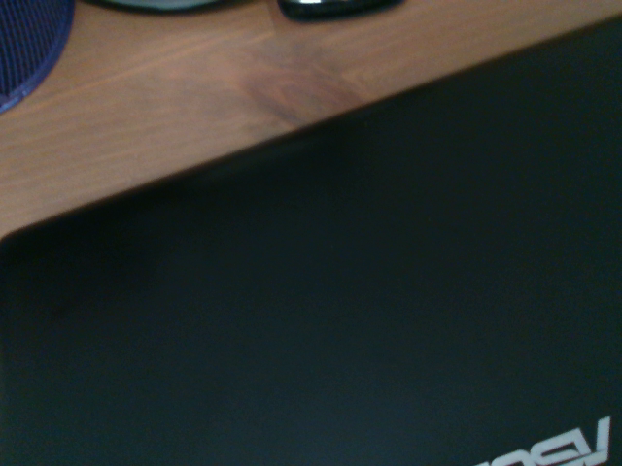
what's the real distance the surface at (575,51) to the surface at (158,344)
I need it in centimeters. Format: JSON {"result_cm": 21.1}
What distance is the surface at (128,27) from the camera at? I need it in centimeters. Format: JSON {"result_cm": 25.1}
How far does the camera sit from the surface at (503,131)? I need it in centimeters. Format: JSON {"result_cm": 24.6}
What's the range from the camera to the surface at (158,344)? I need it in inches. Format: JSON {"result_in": 9.6}
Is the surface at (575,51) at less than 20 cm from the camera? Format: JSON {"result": false}
